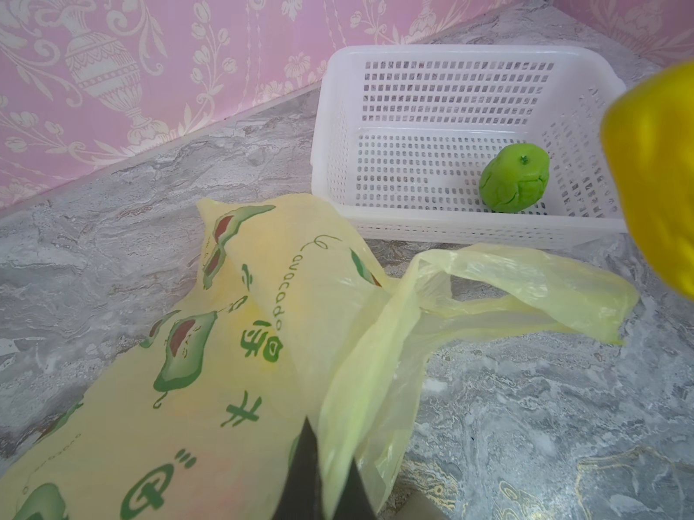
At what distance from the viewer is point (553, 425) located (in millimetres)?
308

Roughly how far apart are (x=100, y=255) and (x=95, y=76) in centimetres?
23.0

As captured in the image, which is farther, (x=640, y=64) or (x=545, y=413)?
(x=640, y=64)

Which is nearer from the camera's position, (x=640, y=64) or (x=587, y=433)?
(x=587, y=433)

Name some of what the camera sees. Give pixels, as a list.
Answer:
- bag (227, 360)
- handles (520, 288)

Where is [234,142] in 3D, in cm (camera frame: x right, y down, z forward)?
(-18.6, -18.1, 46.4)

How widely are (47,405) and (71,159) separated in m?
0.34

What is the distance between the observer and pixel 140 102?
42.2 centimetres

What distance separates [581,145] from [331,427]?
0.48 m

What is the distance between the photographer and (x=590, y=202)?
374mm

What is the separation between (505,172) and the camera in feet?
1.19

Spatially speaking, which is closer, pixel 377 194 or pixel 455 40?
pixel 377 194

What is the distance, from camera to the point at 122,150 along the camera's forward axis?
0.46m

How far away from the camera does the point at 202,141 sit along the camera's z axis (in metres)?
0.47

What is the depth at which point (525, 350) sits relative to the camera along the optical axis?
0.34 m

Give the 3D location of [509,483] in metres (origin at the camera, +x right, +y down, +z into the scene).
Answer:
(0.149, 0.193, 0.286)

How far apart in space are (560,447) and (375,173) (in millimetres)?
357

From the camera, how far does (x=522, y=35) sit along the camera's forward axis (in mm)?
598
